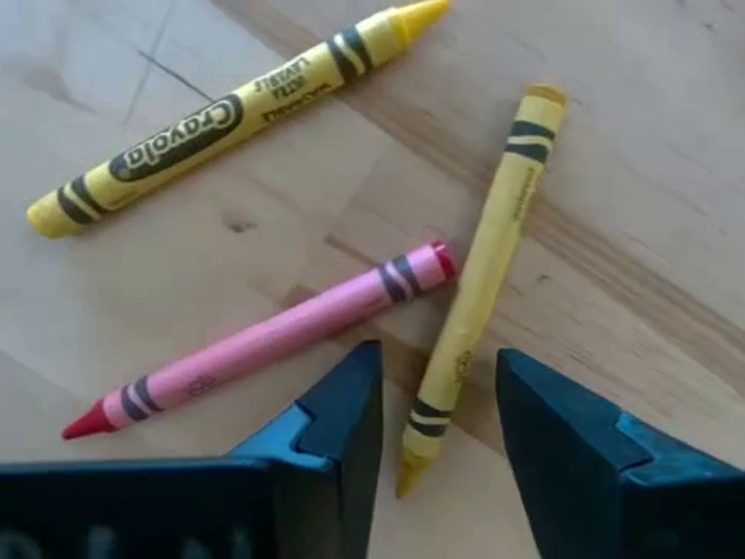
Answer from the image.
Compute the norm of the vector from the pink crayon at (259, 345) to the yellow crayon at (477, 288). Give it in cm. About 4.6 centimetres.
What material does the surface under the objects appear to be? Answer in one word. Wood
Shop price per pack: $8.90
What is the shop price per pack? $8.90 per pack
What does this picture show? Three crayons, two yellow and one pink-wrapped with a red tip, lie on a wooden surface in front of a dark two-jawed gripper.
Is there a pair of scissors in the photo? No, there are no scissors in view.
